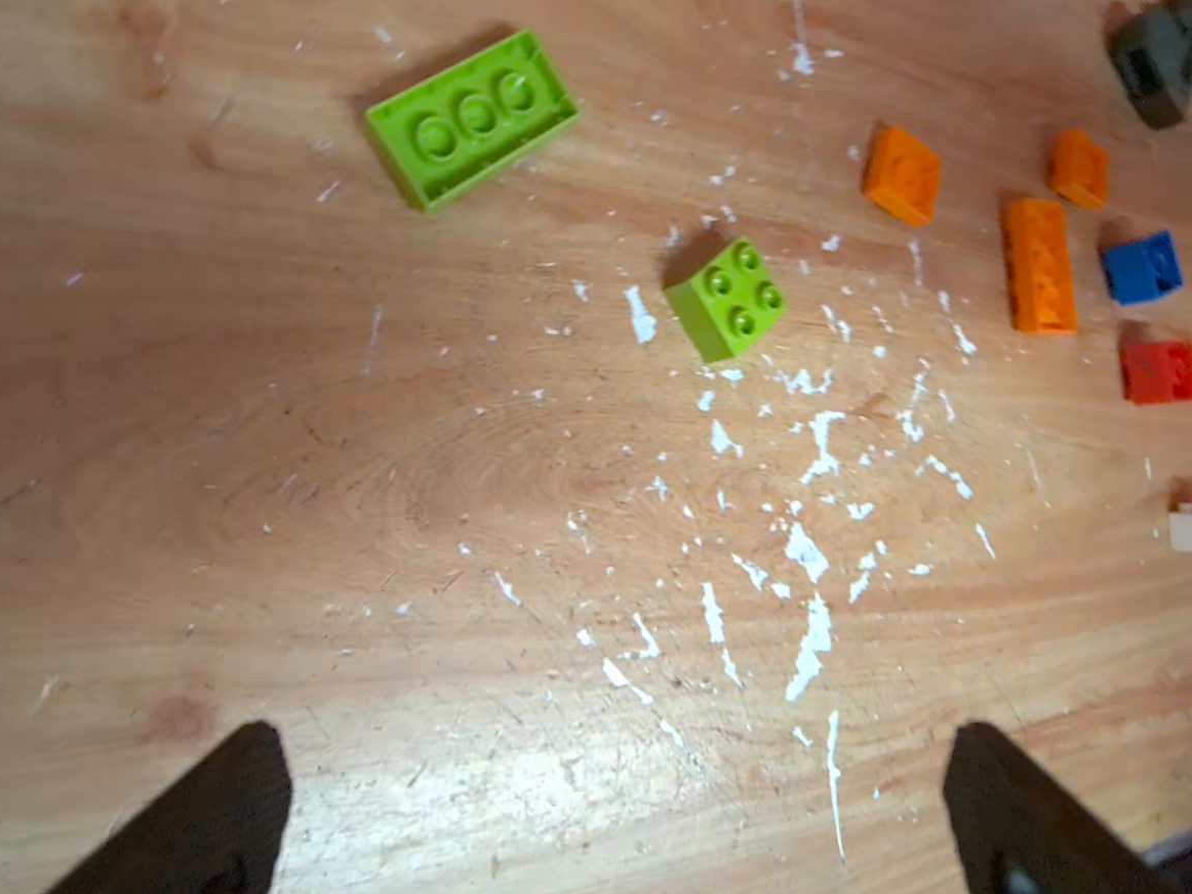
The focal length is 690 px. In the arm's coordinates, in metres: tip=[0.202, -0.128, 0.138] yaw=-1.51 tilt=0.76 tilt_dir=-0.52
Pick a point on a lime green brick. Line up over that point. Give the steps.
Lime green brick: pixel (481, 114)
Spot straight below the gripper: (416, 606)
Offset right in the image ≈ 0.014 m
Offset up in the image ≈ 0.145 m
Image right, in the arm's axes = (cos(yaw), sin(yaw)) = (cos(-1.51), sin(-1.51)) = (0.061, -0.998)
Image up, in the arm's axes = (-sin(yaw), cos(yaw)) = (0.998, 0.061)
Move = offset right * image right + offset up * image up = 0.014 * (0.061, -0.998) + 0.145 * (0.998, 0.061) = (0.146, -0.005) m
Target = tip + move = (0.202, -0.128) + (0.146, -0.005) = (0.348, -0.133) m
Length of the move = sqrt(0.146^2 + (-0.005)^2) = 0.146 m
Lined up to begin with (within 0.02 m)? 0.146 >= 0.02, so no
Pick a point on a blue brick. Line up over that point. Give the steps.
Blue brick: pixel (1145, 272)
Spot straight below the gripper: (416, 606)
Offset right in the image ≈ 0.376 m
Offset up in the image ≈ 0.134 m
Image right, in the arm's axes = (cos(yaw), sin(yaw)) = (cos(-1.51), sin(-1.51)) = (0.061, -0.998)
Image up, in the arm's axes = (-sin(yaw), cos(yaw)) = (0.998, 0.061)
Move = offset right * image right + offset up * image up = 0.376 * (0.061, -0.998) + 0.134 * (0.998, 0.061) = (0.157, -0.367) m
Target = tip + move = (0.202, -0.128) + (0.157, -0.367) = (0.359, -0.495) m
Length of the move = sqrt(0.157^2 + (-0.367)^2) = 0.399 m
Lined up to begin with (within 0.02 m)? 0.399 >= 0.02, so no
